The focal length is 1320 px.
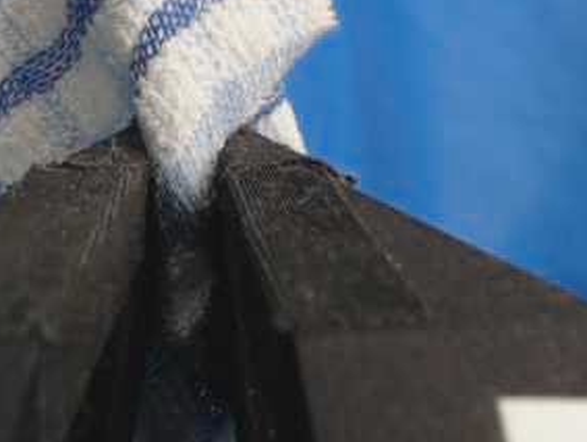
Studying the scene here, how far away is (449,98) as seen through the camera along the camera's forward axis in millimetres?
663

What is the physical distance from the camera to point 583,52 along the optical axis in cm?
68.5

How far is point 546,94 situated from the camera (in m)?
0.67

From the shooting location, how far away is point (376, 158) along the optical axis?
63.9cm

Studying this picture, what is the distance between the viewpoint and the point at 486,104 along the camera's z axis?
66.3 cm

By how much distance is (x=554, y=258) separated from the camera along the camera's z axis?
13.1 centimetres

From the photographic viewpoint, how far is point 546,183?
0.14 m

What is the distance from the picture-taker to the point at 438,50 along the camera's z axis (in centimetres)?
67.7

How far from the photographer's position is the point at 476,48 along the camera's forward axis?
0.68 meters
